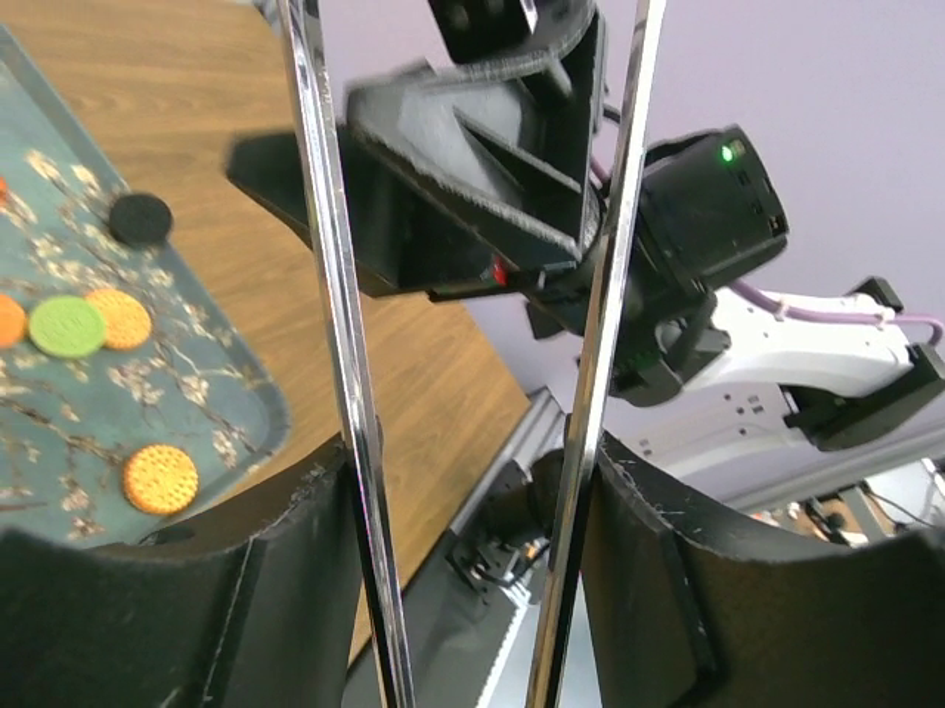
In the image, is the orange cookie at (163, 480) up or down from the green disc?
down

Is the width of the orange cookie greater than 37 millimetres?
yes

Horizontal centring check: should the green disc move left or right, with the camera held still?
right

